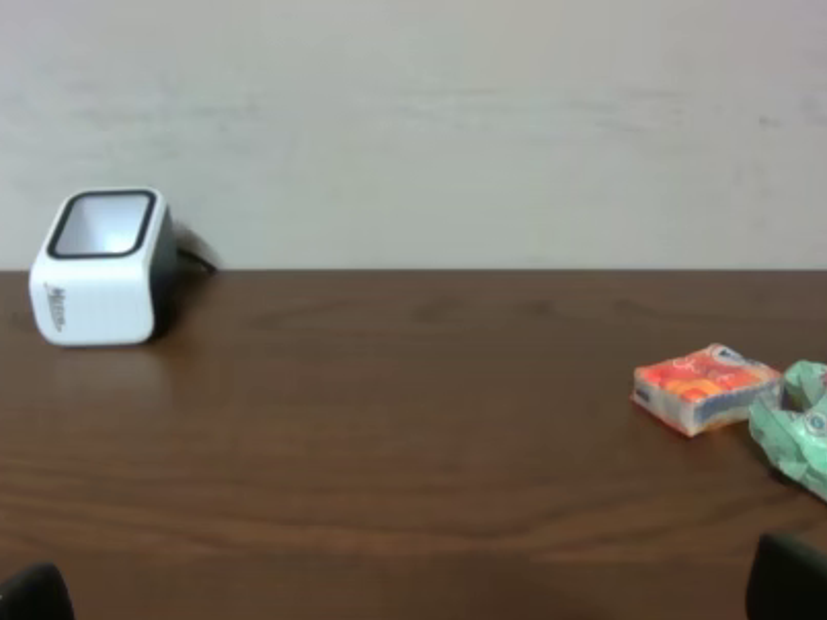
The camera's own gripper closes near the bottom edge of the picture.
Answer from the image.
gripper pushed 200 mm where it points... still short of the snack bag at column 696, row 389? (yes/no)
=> Yes
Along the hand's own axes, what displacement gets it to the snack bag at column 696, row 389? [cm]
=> Right by 17.7 cm; down by 10.3 cm; forward by 28.0 cm
